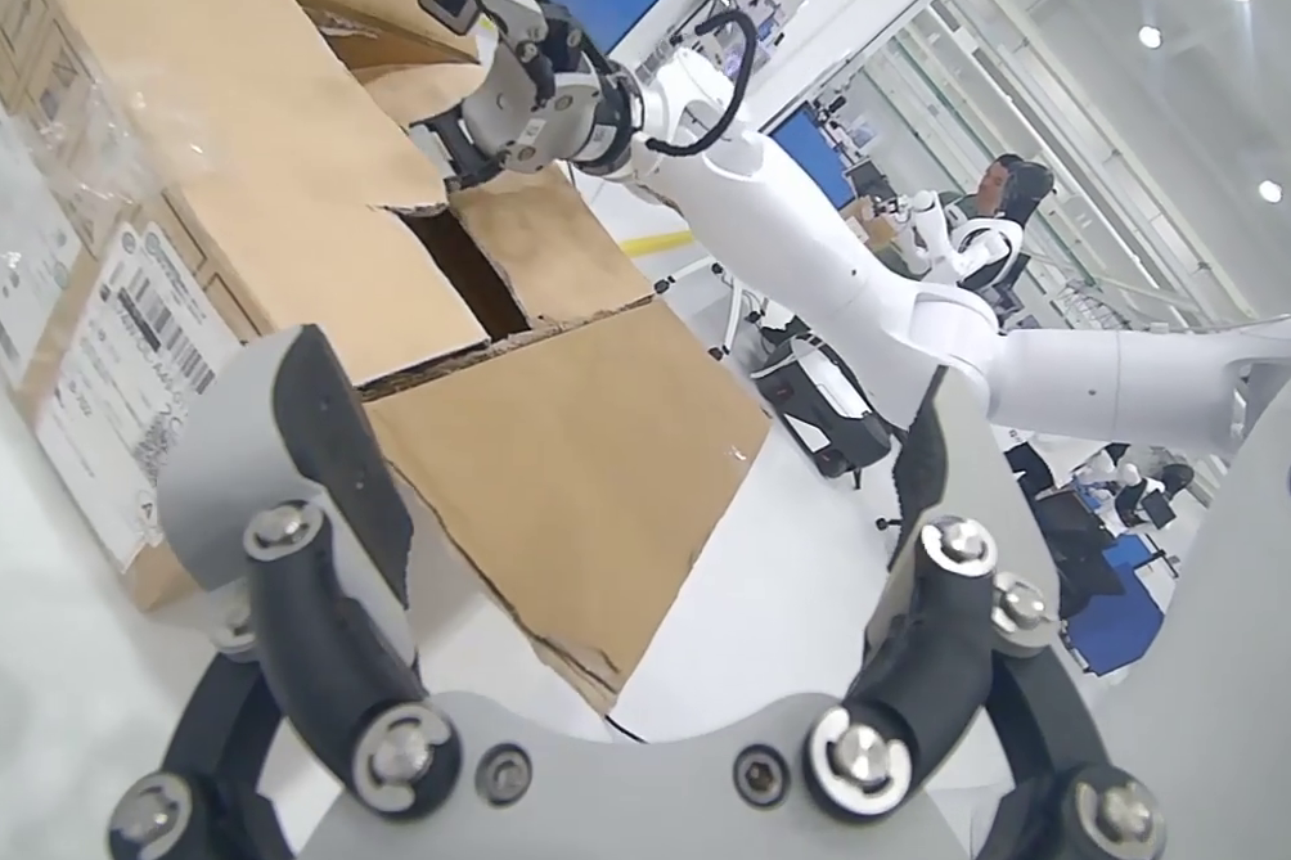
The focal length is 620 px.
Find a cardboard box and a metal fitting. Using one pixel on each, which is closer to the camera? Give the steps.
Cardboard box: pixel (153, 161), depth ≈ 19.4 cm
Metal fitting: pixel (862, 769), depth ≈ 5.5 cm
Comparison: 5.5 < 19.4
Closer to the camera: metal fitting
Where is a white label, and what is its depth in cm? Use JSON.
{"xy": [148, 345], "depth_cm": 21.0}
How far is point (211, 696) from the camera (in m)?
0.074
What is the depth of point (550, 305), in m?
0.379
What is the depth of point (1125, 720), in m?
0.323
